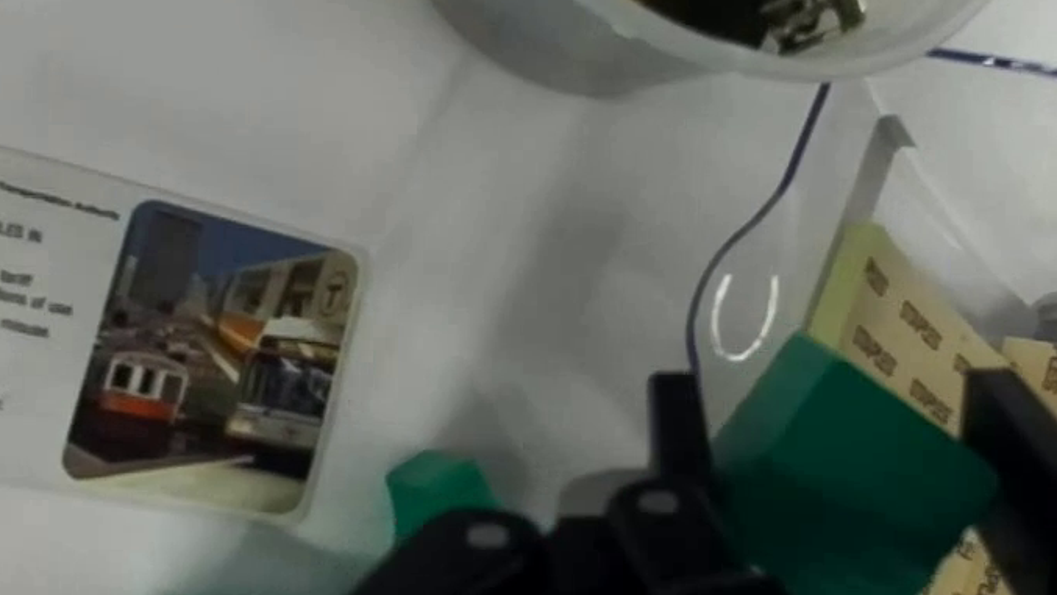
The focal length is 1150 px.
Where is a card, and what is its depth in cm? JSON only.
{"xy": [71, 331], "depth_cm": 19.8}
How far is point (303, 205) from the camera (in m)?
0.217
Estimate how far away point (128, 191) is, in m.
0.203
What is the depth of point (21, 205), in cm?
19.6
